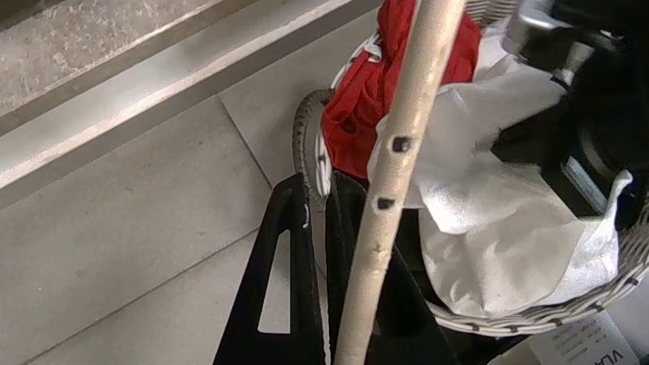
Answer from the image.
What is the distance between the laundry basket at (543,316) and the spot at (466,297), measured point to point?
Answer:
I'd say 9.1 cm.
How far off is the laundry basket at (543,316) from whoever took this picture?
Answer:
49.4 cm, roughly.
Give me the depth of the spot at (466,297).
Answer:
About 46.4 cm from the camera.
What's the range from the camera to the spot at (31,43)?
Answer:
Close to 53.2 cm.
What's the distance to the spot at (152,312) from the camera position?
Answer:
75.7 cm, roughly.
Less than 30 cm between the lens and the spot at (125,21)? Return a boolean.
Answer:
false
